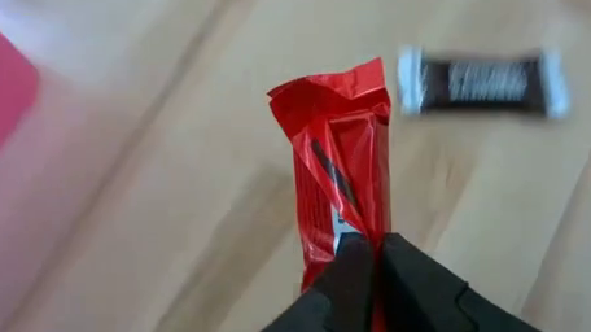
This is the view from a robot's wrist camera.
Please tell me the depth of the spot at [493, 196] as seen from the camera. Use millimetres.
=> Roughly 180 mm from the viewpoint.
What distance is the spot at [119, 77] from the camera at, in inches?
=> Around 8.3 in.
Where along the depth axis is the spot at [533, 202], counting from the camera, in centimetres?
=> Estimated at 17.7 cm.
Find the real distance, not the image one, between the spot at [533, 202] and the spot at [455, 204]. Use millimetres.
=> Approximately 35 mm.
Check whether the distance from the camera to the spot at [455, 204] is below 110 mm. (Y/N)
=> N
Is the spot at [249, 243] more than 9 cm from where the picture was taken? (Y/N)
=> Y
